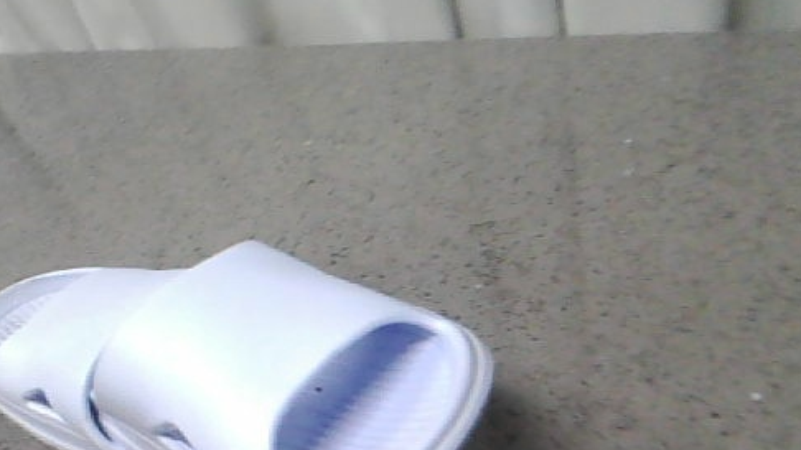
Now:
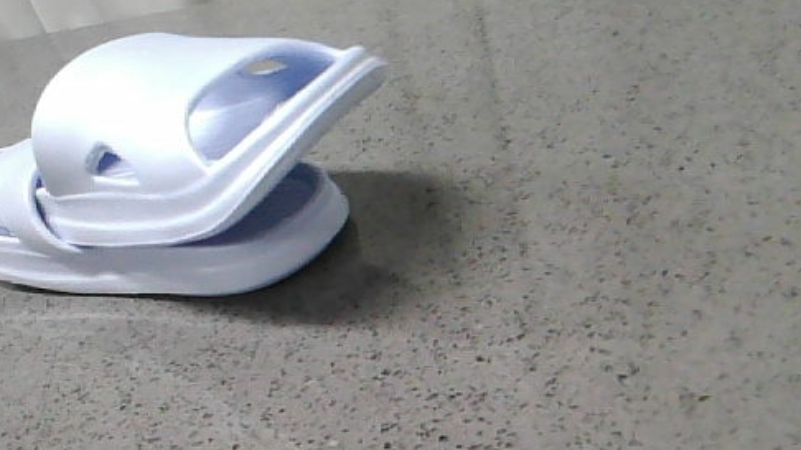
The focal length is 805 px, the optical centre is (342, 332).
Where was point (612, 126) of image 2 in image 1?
[721, 367]
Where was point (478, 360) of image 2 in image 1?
out of view
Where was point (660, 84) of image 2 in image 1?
[778, 313]
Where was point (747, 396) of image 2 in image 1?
out of view
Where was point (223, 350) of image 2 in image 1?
out of view
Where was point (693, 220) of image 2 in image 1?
out of view
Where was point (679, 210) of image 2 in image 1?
out of view
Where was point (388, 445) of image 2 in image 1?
out of view
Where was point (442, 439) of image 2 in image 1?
out of view
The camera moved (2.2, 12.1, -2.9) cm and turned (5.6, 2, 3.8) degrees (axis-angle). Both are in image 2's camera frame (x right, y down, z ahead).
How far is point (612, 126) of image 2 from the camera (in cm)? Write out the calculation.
In image 1: (721, 367)
Lens distortion: small
With the camera's turn undone = (721, 367) rotated by (-5.6, -2, -3.8) degrees = (694, 421)
Parallax in y = 421 - 126 = 295 px
Pixels from centre = 421 - 332 = 89 px
Depth = (focal length × move down - pixels from centre × move ahead) / parallax = (805 × 12.1 - 89 × (-2.9)) / 295 = (9740.5 - (-258.1)) / 295 = 9998.6 / 295 = 33.9 cm
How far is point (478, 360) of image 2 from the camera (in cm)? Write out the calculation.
In image 1: out of view, so can't triangulate
Depth ≈ 26.2 cm
